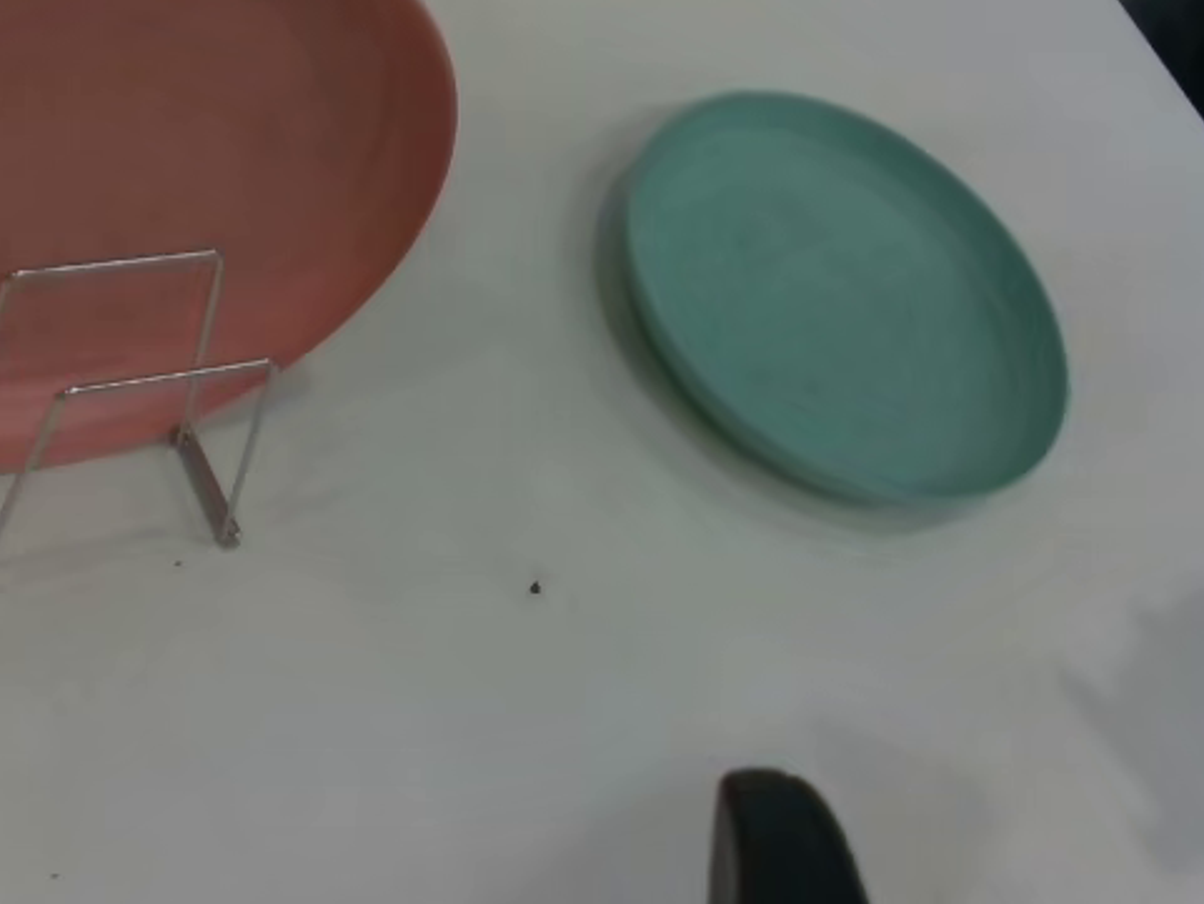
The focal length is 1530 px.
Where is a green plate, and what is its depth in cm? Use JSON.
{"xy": [829, 289], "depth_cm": 62.6}
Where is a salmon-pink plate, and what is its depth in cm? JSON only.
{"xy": [21, 88], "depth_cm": 36.5}
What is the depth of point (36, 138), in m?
0.382
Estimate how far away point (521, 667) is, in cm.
49.6
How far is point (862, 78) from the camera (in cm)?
71.1
